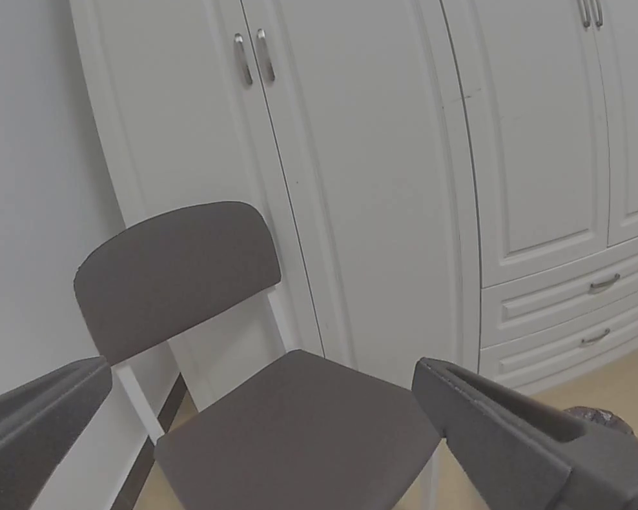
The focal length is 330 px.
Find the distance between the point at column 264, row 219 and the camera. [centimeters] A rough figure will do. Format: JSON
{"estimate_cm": 71}
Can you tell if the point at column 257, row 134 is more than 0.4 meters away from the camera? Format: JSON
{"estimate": true}
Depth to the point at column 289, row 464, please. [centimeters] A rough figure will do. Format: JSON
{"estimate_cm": 47}
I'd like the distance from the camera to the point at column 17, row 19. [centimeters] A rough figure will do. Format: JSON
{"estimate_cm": 52}
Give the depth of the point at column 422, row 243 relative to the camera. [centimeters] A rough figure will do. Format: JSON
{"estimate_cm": 75}
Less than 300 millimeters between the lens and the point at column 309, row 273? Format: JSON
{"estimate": false}
